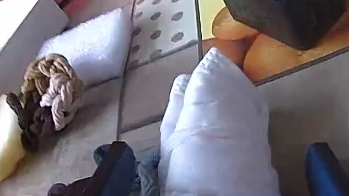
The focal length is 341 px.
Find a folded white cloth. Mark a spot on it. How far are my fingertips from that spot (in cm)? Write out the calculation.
Where the fingertips would meet: at (222, 153), depth ~ 12.9 cm
Folded white cloth: at (219, 182), depth ~ 10.4 cm
Ahead = object depth - fingertip depth = 10.4 - 12.9 = -2.5 cm
Right of the fingertips ~ -0.1 cm
Down from the fingertips ~ 0.3 cm
Total distance = sqrt(ahead**2 + right**2 + down**2) = sqrt((-2.5)**2 + (-0.1)**2 + 0.3**2) = 2.5 cm
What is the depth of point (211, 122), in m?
0.117
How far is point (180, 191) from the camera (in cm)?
10.5
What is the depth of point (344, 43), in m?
0.161
